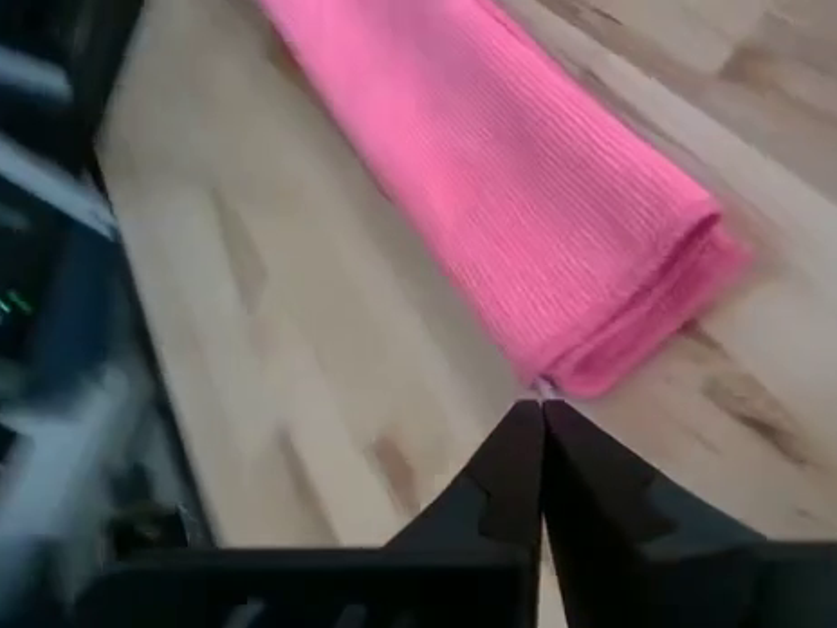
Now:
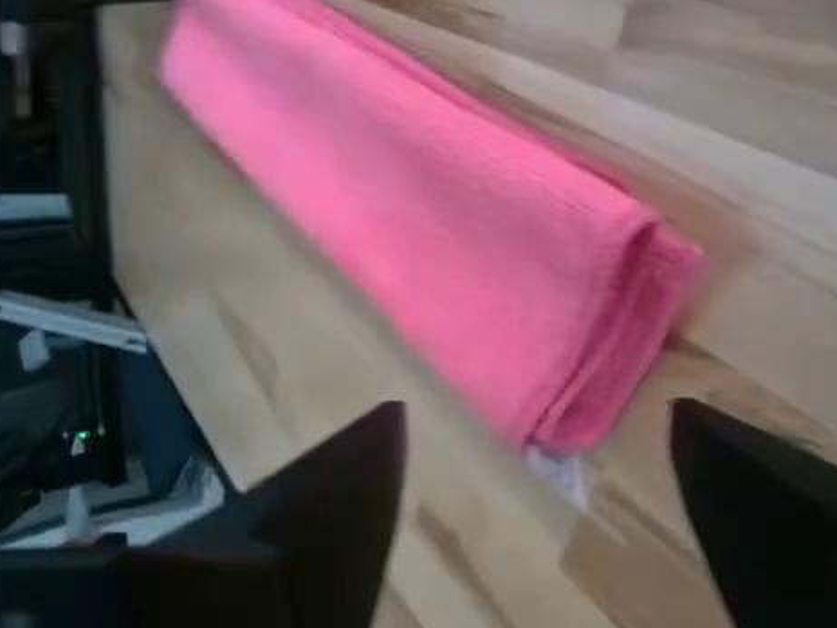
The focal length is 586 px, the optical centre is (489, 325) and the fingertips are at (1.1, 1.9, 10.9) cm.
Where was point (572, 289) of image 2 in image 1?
[630, 251]
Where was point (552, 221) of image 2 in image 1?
[630, 188]
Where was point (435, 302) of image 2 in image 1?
[482, 245]
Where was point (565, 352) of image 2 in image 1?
[605, 303]
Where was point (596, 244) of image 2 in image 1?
[667, 216]
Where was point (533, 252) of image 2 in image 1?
[600, 212]
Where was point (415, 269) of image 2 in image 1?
[473, 207]
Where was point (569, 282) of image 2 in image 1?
[629, 244]
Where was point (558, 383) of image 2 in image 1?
[589, 328]
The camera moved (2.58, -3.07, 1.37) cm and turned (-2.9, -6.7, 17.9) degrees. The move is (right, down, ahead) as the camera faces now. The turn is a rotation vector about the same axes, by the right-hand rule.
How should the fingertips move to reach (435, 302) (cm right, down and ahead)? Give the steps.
Match in image 1: (482, 245)
Lens distortion: small
With the camera's turn undone = (482, 245) rotated by (2.9, 6.7, -17.9) degrees = (521, 210)
Shift in y = 210 - 302 = -92 px
Pixels from centre = 210 - 325 = -115 px
Depth = (focal length * move down - pixels from centre * move ahead) / shift = (586 * (-3.07) - (-115) * 1.37) / (-92) = (-1799.02 - (-157.55)) / (-92) = -1641.47 / (-92) = 17.8 cm
Right of the camera = (x - centre x) * depth / focal length = (435 - 489) * 17.8 / 586 = -1.6 cm
Down from the camera = (y - centre y) * depth / focal length = (302 - 325) * 17.8 / 586 = -0.7 cm
Offset = (right, down, depth) - fingertips = (-1.6, -0.7, 17.8) - (1.1, 1.9, 10.9) = (-2.7, -2.6, 6.9) cm
If I closed now, would that point be between the fingertips? no
